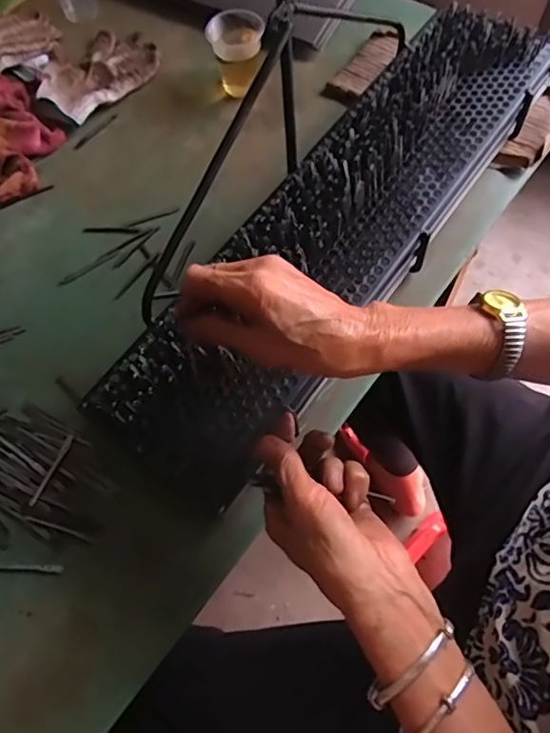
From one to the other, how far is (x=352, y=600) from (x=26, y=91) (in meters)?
0.71

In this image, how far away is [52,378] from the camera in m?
0.52

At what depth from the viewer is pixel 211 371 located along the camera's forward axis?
43.1 cm

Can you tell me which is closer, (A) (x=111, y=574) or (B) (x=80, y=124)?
(A) (x=111, y=574)

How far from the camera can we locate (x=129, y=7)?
0.77 metres

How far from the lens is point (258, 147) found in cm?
63.0

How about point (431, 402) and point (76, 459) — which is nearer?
point (76, 459)

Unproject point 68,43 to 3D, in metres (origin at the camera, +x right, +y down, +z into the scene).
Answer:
(-0.289, -0.451, 0.743)

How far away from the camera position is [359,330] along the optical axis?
1.103ft

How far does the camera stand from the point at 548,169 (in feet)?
4.48

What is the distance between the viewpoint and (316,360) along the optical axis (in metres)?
0.33

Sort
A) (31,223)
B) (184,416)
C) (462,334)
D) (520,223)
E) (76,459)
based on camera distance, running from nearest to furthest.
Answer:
(462,334) → (184,416) → (76,459) → (31,223) → (520,223)

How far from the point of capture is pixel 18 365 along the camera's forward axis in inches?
20.73

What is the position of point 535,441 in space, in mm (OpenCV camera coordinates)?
(249, 71, 509)

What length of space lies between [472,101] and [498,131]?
1.64 inches

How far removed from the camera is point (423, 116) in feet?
1.75

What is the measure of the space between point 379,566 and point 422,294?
317 millimetres

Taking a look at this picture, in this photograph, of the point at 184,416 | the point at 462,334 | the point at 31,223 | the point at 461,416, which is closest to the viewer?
the point at 462,334

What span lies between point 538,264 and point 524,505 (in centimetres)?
94.0

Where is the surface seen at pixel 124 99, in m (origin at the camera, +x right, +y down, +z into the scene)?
(-0.195, -0.345, 0.688)

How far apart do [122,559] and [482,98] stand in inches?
22.48

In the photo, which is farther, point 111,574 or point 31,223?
point 31,223

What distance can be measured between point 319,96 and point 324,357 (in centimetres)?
48.4
